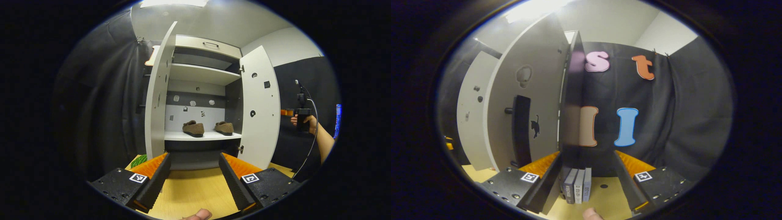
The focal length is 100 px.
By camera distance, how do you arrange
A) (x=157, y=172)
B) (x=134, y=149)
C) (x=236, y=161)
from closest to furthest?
1. (x=157, y=172)
2. (x=236, y=161)
3. (x=134, y=149)

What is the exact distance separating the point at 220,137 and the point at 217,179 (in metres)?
0.303

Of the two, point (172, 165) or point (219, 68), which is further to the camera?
point (219, 68)

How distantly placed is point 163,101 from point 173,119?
1.219 ft

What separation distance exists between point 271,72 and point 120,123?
1.040 m

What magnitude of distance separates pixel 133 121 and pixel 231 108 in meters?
0.818

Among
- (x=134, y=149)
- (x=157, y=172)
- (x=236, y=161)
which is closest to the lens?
(x=157, y=172)

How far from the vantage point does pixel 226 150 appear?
0.667 meters

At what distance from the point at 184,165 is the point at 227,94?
0.670 meters

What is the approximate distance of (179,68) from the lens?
0.537 meters

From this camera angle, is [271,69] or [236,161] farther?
[271,69]

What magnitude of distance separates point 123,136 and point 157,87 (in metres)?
0.684

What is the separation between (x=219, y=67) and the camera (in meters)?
0.754

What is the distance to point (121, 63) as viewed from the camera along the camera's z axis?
1.706 feet

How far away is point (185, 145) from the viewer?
692mm

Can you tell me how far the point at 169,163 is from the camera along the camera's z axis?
13.0 centimetres

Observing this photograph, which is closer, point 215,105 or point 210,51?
point 210,51

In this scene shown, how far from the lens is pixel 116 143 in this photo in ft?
1.680

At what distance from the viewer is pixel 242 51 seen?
0.577 meters

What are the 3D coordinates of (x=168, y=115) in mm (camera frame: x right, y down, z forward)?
(-198, 34, 716)

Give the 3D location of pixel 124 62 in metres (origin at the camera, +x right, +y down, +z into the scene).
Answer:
(-0.594, -0.466, 0.557)

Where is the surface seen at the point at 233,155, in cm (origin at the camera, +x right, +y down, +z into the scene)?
(25.9, 34.4, 56.4)

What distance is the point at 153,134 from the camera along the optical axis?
22.9 centimetres
